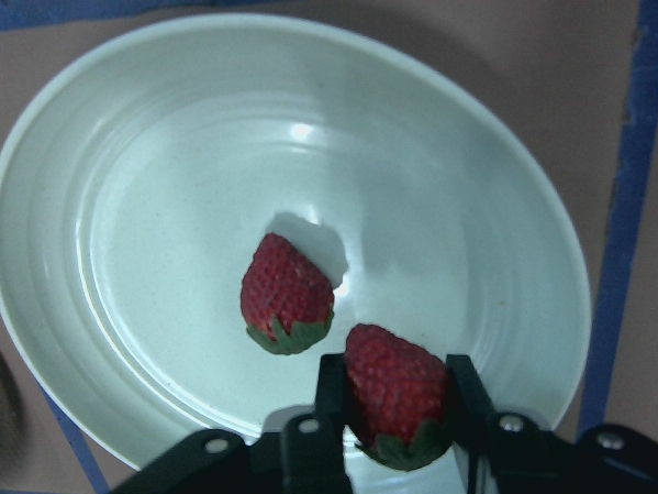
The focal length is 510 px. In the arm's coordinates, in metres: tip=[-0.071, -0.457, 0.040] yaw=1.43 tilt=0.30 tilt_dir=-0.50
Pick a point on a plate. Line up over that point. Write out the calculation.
Plate: pixel (199, 134)
Spot straight below the gripper: (397, 386)
Error right in the image ≈ -0.064 m
Error up in the image ≈ 0.070 m
Image right, in the arm's axes = (cos(yaw), sin(yaw)) = (cos(1.43), sin(1.43)) = (0.140, 0.990)
Image up, in the arm's axes = (-sin(yaw), cos(yaw)) = (-0.990, 0.140)
Move = error right * image right + error up * image up = -0.064 * (0.140, 0.990) + 0.070 * (-0.990, 0.140) = (-0.078, -0.054) m
New position = tip + move = (-0.071, -0.457) + (-0.078, -0.054) = (-0.149, -0.511) m
Length of the move = sqrt((-0.078)^2 + (-0.054)^2) = 0.095 m
Lined up before moving (within 0.02 m)? 0.095 >= 0.02, so no
